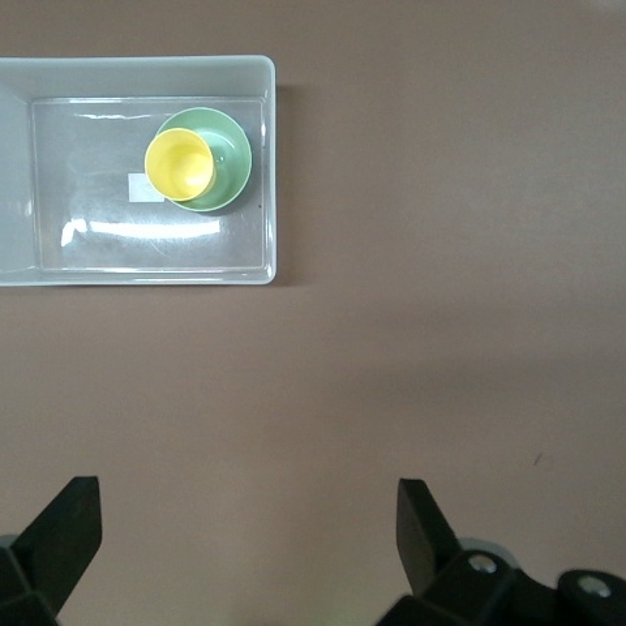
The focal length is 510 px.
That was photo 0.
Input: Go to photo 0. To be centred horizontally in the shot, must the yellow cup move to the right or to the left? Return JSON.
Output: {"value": "right"}
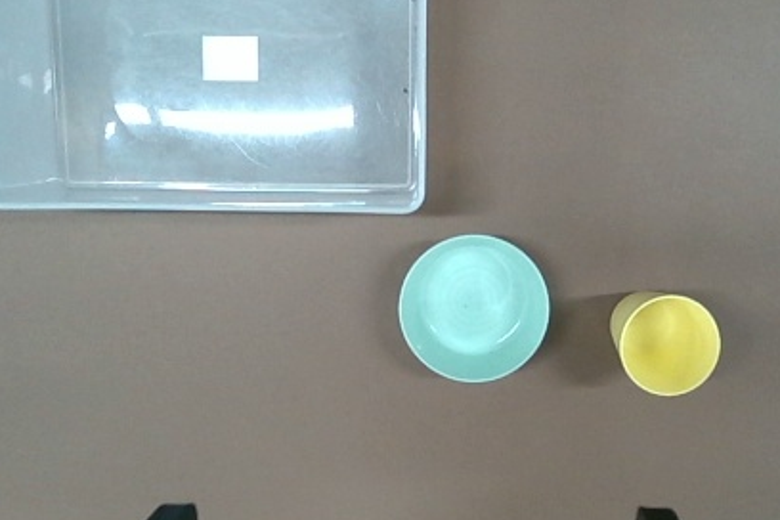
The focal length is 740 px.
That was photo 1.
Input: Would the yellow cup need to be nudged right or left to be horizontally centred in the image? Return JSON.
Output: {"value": "left"}
